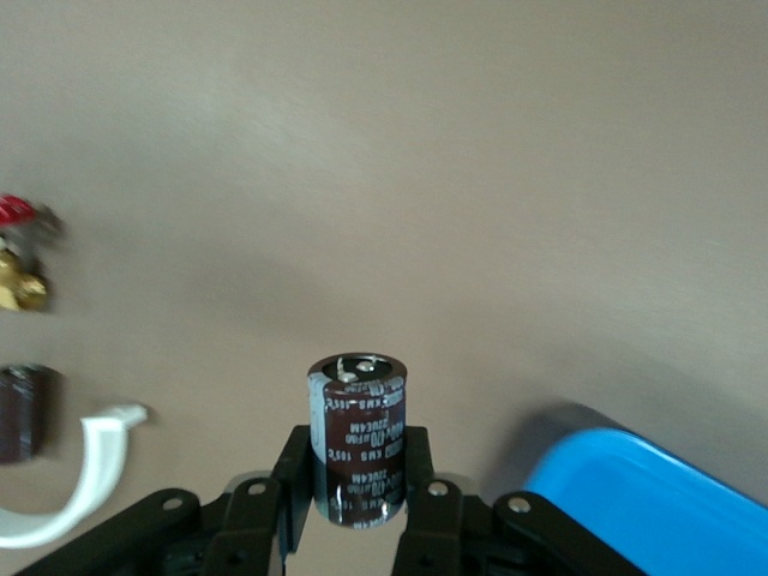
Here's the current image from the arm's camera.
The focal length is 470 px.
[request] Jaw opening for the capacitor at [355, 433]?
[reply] 29 mm
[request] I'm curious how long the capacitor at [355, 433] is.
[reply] 55 mm
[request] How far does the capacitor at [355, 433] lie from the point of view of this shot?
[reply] 137 mm
